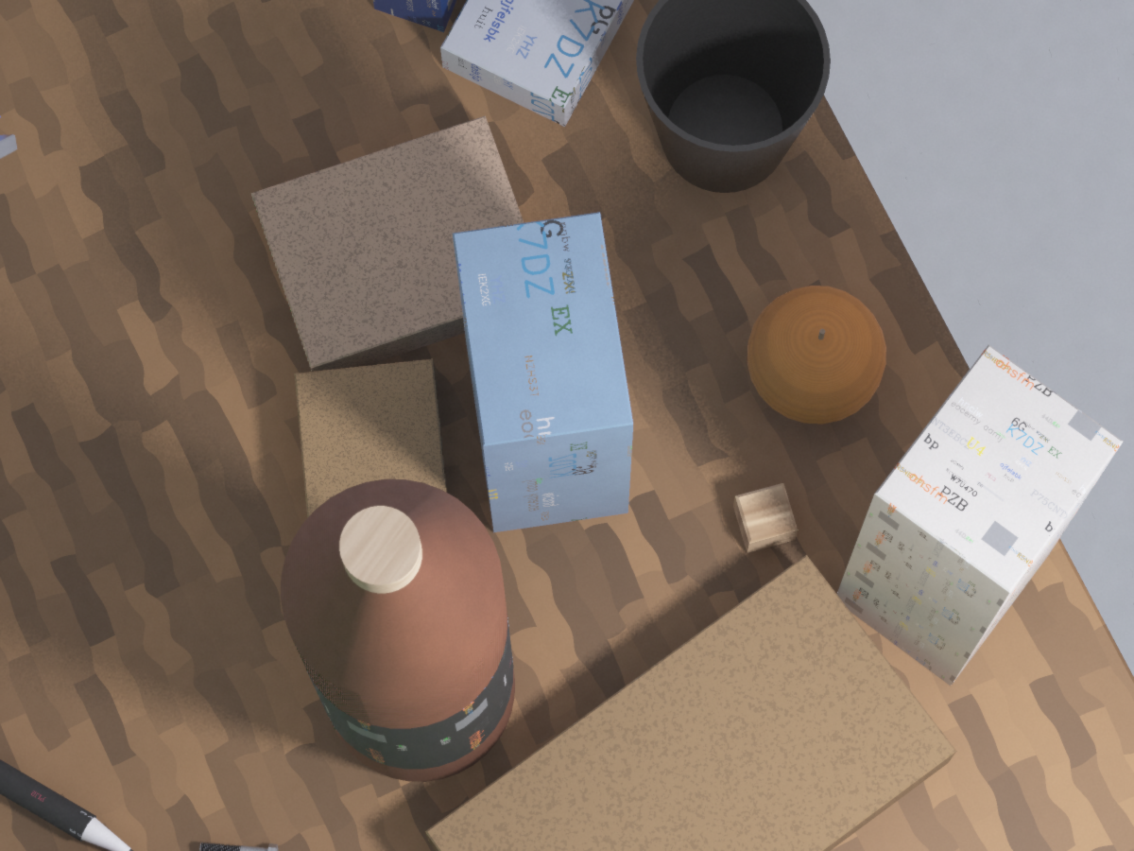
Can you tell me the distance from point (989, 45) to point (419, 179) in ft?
2.759

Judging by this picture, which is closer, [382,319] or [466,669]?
[466,669]

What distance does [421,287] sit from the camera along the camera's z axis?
5.069ft

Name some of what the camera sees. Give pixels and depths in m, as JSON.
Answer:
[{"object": "box", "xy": [384, 243], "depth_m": 1.551}, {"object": "bottle", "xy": [403, 627], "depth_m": 1.259}]

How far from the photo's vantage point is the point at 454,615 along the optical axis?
50.10 inches

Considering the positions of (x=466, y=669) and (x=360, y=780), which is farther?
(x=360, y=780)

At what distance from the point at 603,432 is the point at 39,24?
15.84 inches

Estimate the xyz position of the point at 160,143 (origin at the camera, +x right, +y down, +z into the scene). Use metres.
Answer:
(-0.196, -0.136, 1.593)

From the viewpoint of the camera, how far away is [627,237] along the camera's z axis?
1.580 metres

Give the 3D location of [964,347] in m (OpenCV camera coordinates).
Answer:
(0.271, -0.053, 2.248)

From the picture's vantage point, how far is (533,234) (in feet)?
4.602

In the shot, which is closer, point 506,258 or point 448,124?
point 506,258

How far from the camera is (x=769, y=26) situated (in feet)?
5.053

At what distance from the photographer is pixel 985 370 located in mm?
1335

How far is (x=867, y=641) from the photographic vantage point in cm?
149.2

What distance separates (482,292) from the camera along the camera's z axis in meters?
1.396

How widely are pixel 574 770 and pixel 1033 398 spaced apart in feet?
0.945

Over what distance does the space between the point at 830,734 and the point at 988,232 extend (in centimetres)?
84.9
